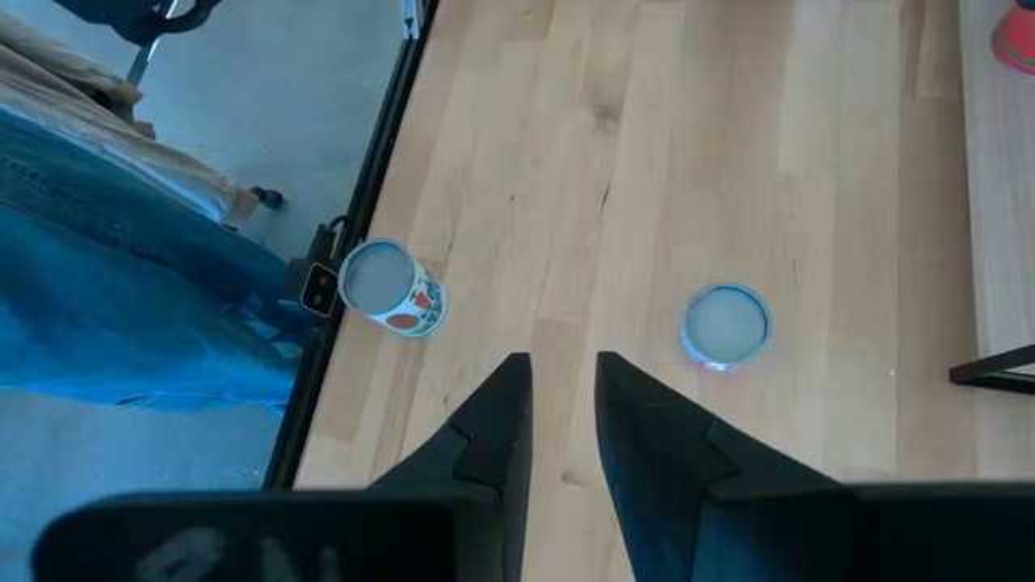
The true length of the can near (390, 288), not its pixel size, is 98 mm.
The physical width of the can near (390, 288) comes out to 57 mm.
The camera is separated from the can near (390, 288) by 424 mm.
